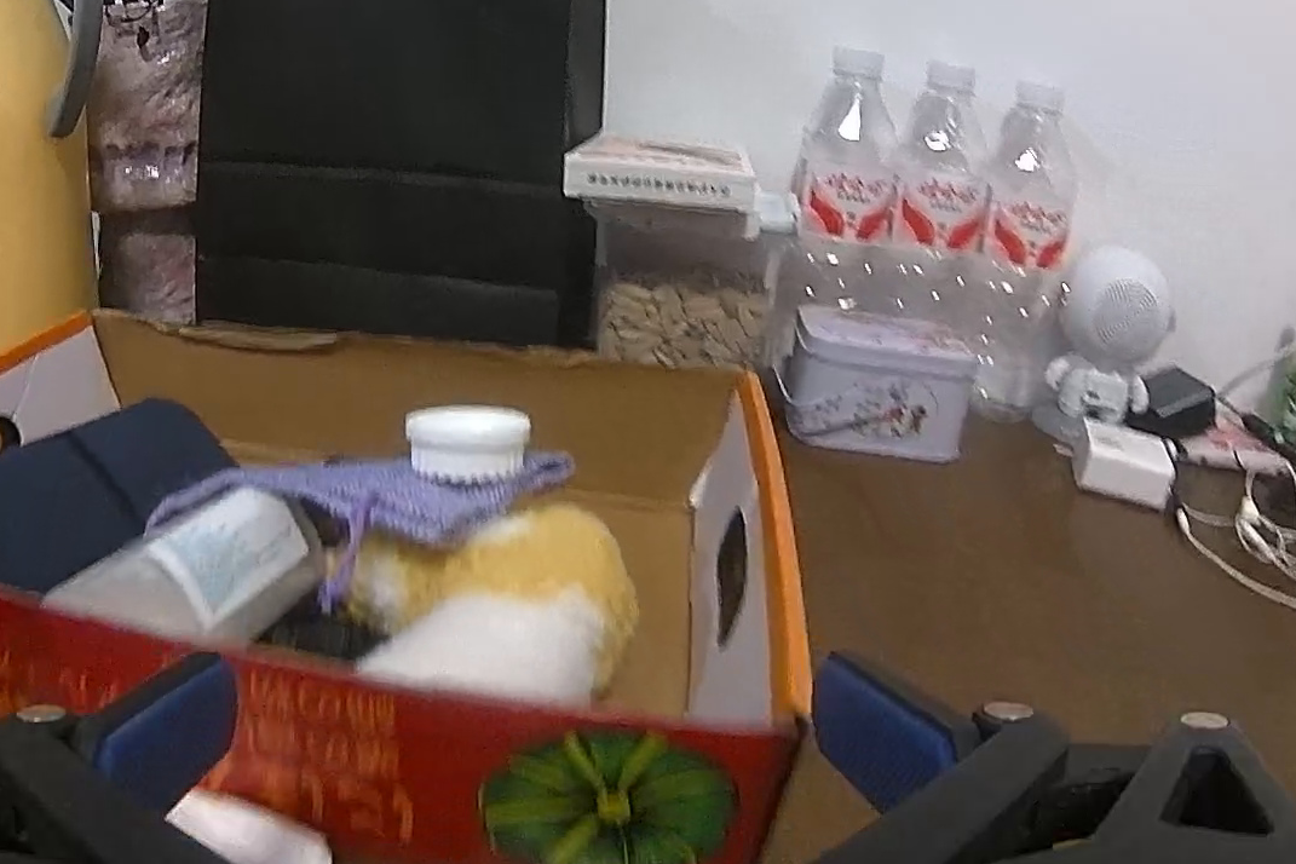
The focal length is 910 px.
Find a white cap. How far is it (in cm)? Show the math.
Position in the image: (453, 439)
Opposite edges: (410, 444), (526, 444)
Span in the image = 526 - 410 = 116 px
Real span ≈ 3.8 cm
Distance = focal length · real span / span in the image = 910 · 3.8 / 116 = 29.8 cm
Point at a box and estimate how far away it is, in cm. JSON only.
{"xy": [869, 385], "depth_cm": 47.6}
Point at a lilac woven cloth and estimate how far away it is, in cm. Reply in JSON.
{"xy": [372, 494], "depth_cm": 26.9}
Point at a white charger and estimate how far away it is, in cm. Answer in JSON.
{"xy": [1118, 461], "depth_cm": 43.9}
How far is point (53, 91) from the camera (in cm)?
44.0
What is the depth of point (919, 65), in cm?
52.2
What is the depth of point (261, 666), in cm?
19.1
